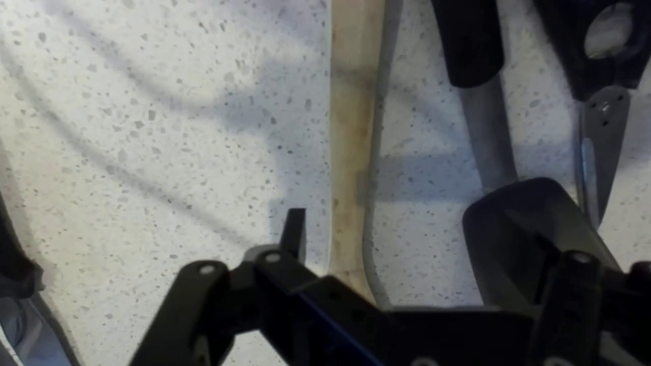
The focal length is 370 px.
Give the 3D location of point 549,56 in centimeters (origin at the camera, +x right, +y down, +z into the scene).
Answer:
(11.4, -6.6, 19.3)

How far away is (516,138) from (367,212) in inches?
3.70

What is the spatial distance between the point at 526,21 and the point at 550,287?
0.477ft

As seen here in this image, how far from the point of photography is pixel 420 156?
8.29 inches

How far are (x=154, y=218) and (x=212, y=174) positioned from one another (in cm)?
4.4

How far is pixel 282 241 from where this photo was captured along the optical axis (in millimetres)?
131

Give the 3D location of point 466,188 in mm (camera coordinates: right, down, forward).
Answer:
(82, 2, 221)

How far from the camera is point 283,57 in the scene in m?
0.185

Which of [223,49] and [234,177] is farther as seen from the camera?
[234,177]

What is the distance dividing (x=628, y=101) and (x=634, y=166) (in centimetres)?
4.9

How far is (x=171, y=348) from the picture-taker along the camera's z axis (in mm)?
82

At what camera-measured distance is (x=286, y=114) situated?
0.640 feet

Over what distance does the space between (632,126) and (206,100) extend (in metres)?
0.238

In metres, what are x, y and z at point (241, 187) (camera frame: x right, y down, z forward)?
(-0.049, 0.002, 0.209)

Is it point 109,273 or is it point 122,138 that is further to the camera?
point 109,273

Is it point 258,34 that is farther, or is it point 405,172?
point 405,172

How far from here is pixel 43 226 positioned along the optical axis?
207mm

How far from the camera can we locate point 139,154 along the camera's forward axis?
0.644 feet

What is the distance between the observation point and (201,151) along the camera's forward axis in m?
0.199

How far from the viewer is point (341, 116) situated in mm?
195

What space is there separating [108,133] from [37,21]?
5.7 cm
